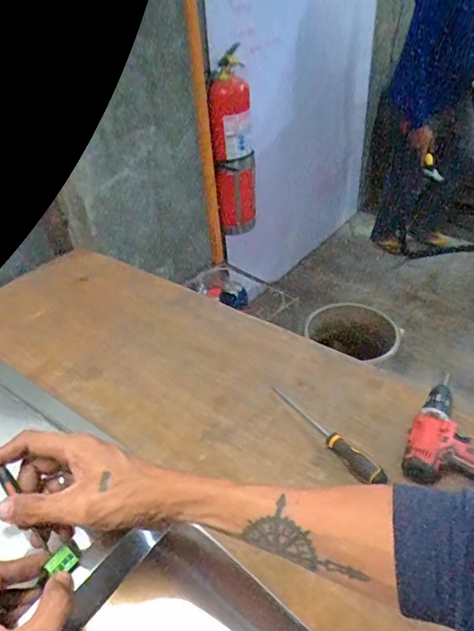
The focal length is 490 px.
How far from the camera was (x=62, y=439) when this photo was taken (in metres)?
0.39

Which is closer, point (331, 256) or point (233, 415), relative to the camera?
point (233, 415)

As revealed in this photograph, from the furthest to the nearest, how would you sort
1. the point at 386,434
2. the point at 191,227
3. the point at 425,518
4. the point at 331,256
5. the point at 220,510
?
the point at 331,256
the point at 191,227
the point at 386,434
the point at 220,510
the point at 425,518

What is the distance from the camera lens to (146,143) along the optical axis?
1.29m

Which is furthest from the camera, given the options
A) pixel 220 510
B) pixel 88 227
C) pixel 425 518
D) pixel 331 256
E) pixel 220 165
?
pixel 331 256

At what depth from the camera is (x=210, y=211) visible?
1583 mm

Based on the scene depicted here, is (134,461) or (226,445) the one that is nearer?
(134,461)

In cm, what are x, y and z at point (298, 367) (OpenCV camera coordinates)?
(11.3, 9.6, 89.4)

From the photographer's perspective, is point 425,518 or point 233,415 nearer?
point 425,518

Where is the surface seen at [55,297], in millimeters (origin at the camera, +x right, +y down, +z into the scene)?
(-411, -41, 1106)

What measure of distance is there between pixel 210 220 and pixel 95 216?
17.88 inches

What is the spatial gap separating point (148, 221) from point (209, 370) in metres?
0.62

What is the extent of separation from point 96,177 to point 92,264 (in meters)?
0.21

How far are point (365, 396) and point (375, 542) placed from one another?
0.54m

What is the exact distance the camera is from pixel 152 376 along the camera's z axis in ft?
2.99

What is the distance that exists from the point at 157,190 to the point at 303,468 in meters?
0.92

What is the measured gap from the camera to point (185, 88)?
132.5 centimetres

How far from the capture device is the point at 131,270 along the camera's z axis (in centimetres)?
117.4

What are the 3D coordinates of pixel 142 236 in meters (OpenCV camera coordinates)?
(-0.264, -0.222, 1.369)

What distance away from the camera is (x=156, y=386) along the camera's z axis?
89.3cm

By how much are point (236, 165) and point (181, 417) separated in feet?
3.50

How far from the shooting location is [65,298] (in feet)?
3.61

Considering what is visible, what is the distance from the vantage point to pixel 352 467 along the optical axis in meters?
0.72
